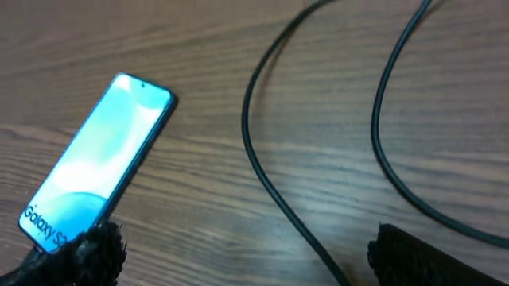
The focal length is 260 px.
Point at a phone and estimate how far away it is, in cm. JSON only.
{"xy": [76, 195], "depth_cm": 20.9}
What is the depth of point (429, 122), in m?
0.172
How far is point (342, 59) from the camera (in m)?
0.203
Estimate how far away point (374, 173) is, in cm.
16.8
